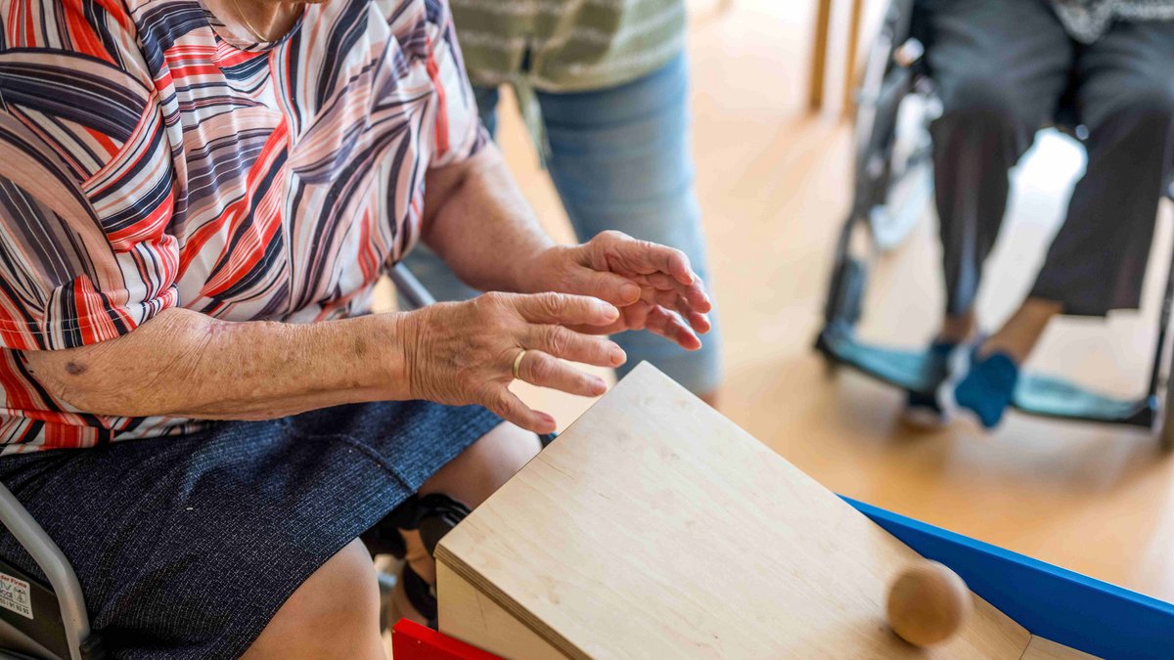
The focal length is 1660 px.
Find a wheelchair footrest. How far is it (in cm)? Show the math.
Position in the image: (1025, 390)
Edges: (816, 345), (1154, 418)
Apparent size = √((1154 − 816)² + (418 − 345)²) = 346 px
Actual size ≈ 45.2 cm
Depth = focal length × actual size ÷ apparent size = 1660 × 45.2 ÷ 346 = 216.9 cm
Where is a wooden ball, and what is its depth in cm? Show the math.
Position in the image: (927, 603)
Edges: (900, 637), (955, 573)
Apparent size = √((955 − 900)² + (637 − 573)²) = 84 px
Actual size ≈ 6.3 cm
Depth = focal length × actual size ÷ apparent size = 1660 × 6.3 ÷ 84 = 124.5 cm
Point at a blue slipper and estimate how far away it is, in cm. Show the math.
Position in the image: (929, 402)
Edges: (920, 426), (944, 342)
Apparent size = √((944 − 920)² + (426 − 342)²) = 87 px
Actual size ≈ 11.7 cm
Depth = focal length × actual size ÷ apparent size = 1660 × 11.7 ÷ 87 = 223.2 cm
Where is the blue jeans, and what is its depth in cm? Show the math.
Position in the image: (618, 192)
Edges: (593, 93), (689, 389)
Apparent size = √((689 − 593)² + (389 − 93)²) = 311 px
Actual size ≈ 35.7 cm
Depth = focal length × actual size ÷ apparent size = 1660 × 35.7 ÷ 311 = 190.6 cm
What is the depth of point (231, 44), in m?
1.332
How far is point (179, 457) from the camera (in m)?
1.373
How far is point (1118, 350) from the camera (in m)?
2.323
